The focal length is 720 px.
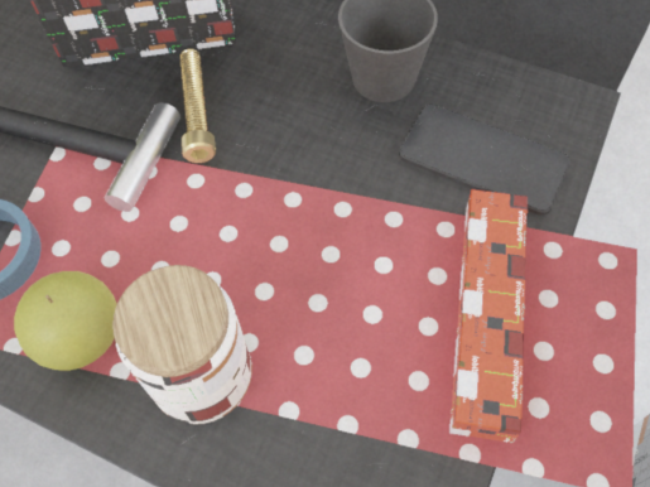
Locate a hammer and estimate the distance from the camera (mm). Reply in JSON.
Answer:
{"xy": [38, 129], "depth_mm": 684}

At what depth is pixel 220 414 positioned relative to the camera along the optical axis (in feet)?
1.843

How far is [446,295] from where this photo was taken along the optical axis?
0.618 meters

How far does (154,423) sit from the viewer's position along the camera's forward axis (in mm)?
574

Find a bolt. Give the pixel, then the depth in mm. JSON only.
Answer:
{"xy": [195, 111], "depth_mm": 688}

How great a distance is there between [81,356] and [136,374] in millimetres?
95

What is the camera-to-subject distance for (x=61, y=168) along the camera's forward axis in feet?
2.266

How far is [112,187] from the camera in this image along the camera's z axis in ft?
2.130

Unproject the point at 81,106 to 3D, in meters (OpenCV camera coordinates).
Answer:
(-0.247, -0.139, 0.726)

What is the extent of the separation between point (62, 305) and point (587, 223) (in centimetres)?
134.6

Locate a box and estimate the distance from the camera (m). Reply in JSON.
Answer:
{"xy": [491, 319], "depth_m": 0.570}

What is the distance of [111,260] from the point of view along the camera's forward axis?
642 millimetres

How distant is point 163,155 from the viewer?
695 mm

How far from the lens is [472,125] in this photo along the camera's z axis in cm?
69.2

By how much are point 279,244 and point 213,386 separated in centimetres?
17.3

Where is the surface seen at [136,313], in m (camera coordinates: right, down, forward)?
(-0.125, 0.046, 0.482)

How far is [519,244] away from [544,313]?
63 mm
